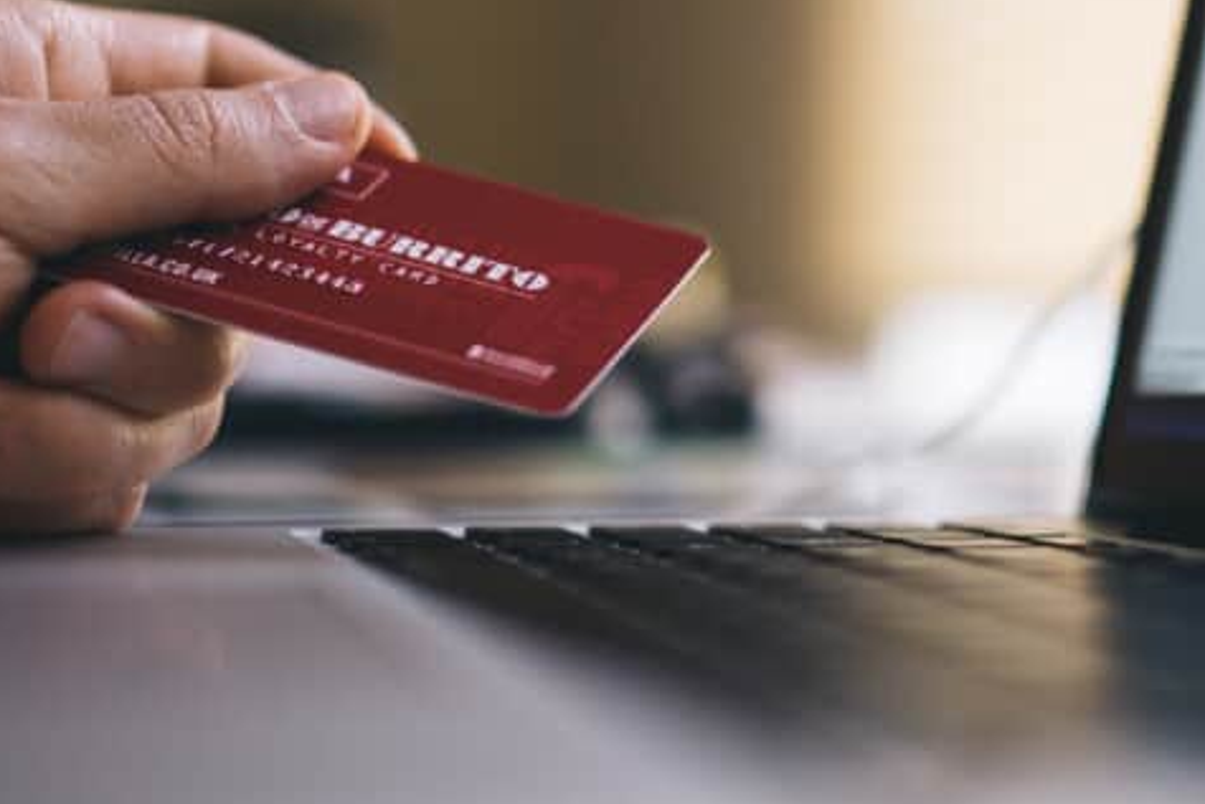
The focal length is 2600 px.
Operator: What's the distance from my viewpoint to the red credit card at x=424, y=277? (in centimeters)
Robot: 31.2 centimeters
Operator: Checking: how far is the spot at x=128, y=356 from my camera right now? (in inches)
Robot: 12.4 inches
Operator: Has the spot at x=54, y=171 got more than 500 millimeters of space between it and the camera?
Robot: no
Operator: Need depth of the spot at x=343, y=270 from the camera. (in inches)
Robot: 12.3 inches
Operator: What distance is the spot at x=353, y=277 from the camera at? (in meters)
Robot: 0.311 meters
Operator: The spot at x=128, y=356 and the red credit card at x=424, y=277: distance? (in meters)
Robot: 0.038 meters
